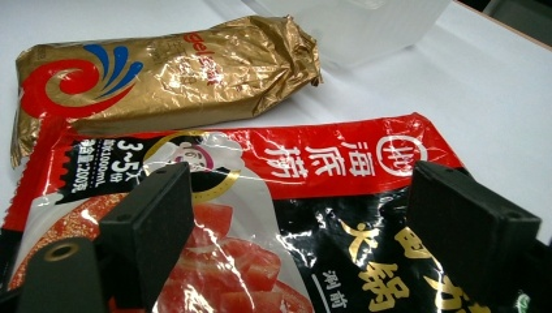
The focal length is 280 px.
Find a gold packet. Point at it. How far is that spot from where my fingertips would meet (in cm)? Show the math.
Where the fingertips would meet: at (297, 173), depth ≈ 11.2 cm
Gold packet: at (163, 72), depth ≈ 16.1 cm
Ahead = object depth − fingertip depth = 16.1 − 11.2 = 4.9 cm
Right of the fingertips ≈ -7.3 cm
Down from the fingertips ≈ -5.4 cm
Total distance = √(ahead² + right² + down²) = √(4.9² + (-7.3)² + (-5.4)²) = 10.3 cm
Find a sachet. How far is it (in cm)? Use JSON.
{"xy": [337, 196], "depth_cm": 13.1}
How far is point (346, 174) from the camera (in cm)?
13.7
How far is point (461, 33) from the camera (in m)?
0.31
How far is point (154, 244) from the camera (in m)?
0.07
